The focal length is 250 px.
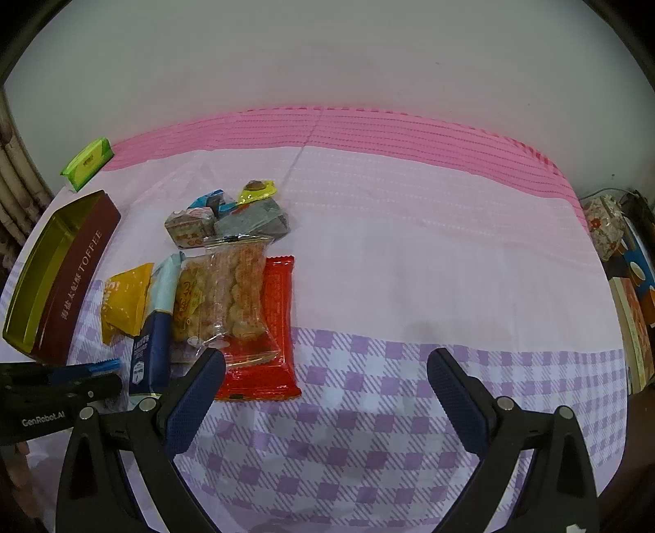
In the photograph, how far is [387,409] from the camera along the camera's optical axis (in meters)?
0.144

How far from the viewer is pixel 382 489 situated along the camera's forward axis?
4.48 inches

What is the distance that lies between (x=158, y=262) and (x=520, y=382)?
0.344 meters

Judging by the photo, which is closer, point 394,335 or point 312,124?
point 394,335

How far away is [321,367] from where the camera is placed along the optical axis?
0.528 ft

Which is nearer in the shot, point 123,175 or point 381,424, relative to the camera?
point 381,424

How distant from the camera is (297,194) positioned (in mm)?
255

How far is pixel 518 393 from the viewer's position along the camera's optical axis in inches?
5.43

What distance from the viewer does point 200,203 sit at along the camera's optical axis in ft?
0.713

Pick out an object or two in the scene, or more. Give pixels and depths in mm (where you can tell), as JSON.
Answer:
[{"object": "green packet", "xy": [88, 162]}, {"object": "pink mat", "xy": [409, 135], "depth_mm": 332}, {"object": "red packet", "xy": [278, 320], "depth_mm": 168}]

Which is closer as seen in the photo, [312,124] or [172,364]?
[172,364]

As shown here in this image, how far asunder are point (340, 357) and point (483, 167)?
34.4 cm

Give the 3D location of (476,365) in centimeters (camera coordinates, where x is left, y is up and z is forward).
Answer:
(-11.1, -6.4, 15.4)

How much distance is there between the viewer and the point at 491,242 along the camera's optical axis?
0.719ft

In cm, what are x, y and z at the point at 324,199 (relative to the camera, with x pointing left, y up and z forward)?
(0.2, 8.1, 25.0)

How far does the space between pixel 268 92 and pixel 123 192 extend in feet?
1.024

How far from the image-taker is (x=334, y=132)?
1.109 ft

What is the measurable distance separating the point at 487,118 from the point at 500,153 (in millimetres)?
89
